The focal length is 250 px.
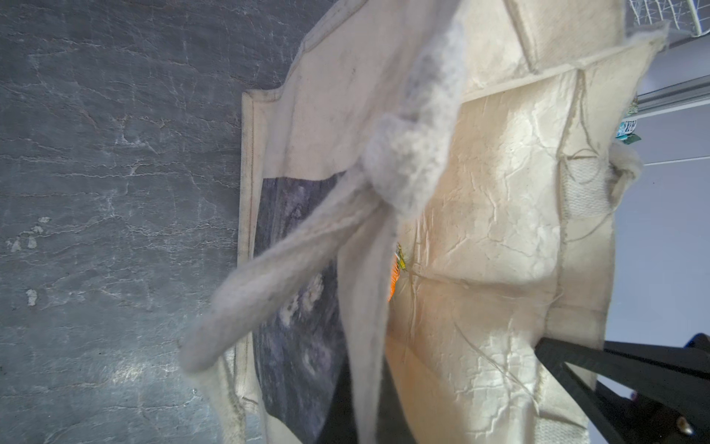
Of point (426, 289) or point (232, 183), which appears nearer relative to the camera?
point (426, 289)

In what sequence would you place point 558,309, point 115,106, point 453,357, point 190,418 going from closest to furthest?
point 558,309 < point 453,357 < point 115,106 < point 190,418

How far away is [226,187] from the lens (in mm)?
312

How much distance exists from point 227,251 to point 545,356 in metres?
0.33

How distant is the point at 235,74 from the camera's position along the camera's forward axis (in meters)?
0.32

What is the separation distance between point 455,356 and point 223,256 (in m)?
0.28

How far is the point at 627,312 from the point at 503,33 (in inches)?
32.16

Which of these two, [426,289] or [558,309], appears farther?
[426,289]

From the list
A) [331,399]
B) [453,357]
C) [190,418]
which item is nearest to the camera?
[331,399]

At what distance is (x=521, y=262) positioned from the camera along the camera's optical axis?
8.54 inches

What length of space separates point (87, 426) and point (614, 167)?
20.38 inches

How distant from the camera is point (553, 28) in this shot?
0.12 metres

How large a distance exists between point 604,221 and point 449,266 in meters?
0.13

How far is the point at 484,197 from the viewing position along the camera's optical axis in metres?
0.23

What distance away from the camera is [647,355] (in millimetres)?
144

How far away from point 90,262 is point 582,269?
44.7 cm

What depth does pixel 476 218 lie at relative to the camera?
0.796ft

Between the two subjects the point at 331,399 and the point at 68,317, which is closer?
the point at 331,399

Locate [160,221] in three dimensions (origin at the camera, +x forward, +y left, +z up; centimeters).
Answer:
(28.1, 22.4, -0.3)

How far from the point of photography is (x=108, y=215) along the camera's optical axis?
25.9cm

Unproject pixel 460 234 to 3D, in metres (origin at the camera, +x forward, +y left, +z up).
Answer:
(0.257, -0.104, -0.015)

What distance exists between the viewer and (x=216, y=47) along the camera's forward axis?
12.02 inches

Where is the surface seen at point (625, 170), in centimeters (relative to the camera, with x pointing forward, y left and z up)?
(17.2, -18.4, 3.2)
